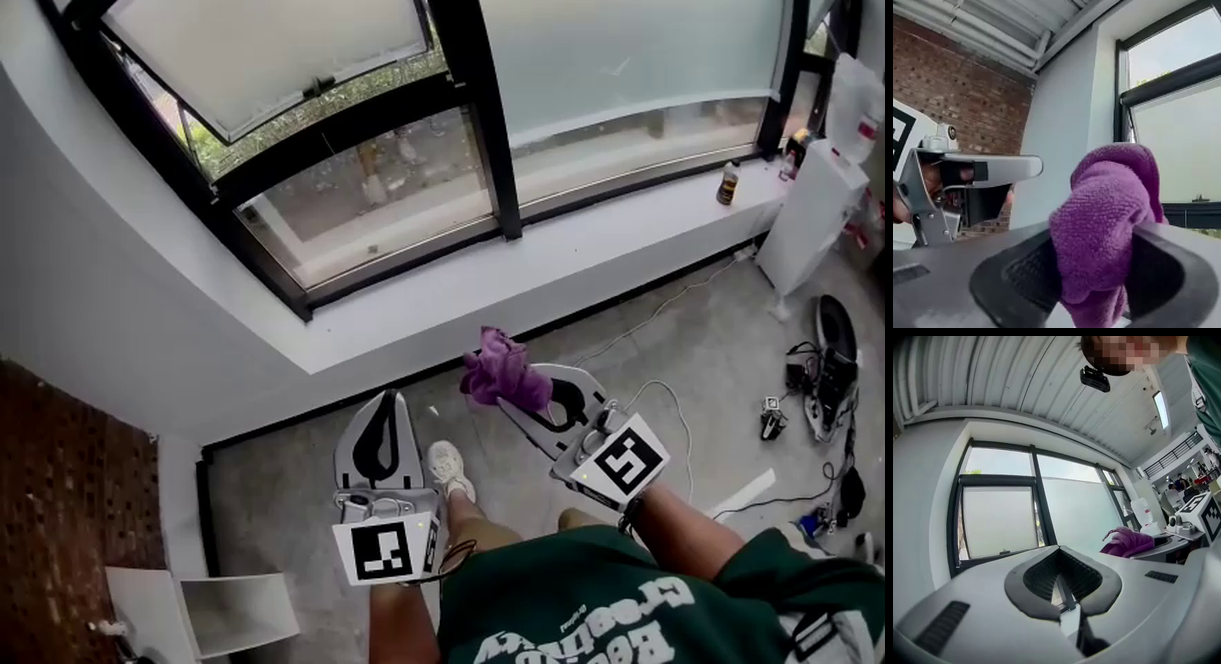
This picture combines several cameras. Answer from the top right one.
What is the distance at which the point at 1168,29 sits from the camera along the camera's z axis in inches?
37.29

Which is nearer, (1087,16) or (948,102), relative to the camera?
(1087,16)

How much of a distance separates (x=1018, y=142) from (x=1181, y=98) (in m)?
1.65

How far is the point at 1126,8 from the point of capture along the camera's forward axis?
3.144ft

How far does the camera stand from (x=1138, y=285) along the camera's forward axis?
8.2 centimetres

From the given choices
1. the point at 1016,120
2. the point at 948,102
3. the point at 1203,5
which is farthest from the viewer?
the point at 1016,120

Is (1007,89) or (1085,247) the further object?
(1007,89)

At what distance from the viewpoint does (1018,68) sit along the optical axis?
1.94m

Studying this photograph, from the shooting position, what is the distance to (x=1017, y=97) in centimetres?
198.5

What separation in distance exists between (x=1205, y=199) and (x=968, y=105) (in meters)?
2.10

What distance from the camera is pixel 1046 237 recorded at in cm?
8.7

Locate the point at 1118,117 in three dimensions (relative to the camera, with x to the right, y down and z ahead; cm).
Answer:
(43.3, -32.7, 115.8)

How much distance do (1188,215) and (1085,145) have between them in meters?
0.68

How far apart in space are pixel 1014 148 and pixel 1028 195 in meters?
0.64

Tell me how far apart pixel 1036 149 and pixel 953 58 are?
1.32m

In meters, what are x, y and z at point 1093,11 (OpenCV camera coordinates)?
(0.251, -1.311, 1.151)

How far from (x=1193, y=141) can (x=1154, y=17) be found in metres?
1.09

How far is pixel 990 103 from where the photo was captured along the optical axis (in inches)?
71.60

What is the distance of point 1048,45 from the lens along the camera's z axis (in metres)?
1.77

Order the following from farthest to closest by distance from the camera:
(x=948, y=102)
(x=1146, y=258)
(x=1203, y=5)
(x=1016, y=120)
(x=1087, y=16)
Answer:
(x=1016, y=120) > (x=948, y=102) > (x=1087, y=16) > (x=1203, y=5) > (x=1146, y=258)

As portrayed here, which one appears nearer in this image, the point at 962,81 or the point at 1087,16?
the point at 1087,16

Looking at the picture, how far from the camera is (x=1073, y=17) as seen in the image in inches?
55.96

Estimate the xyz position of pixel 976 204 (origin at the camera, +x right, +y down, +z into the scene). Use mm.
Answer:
(-82, 43, 182)
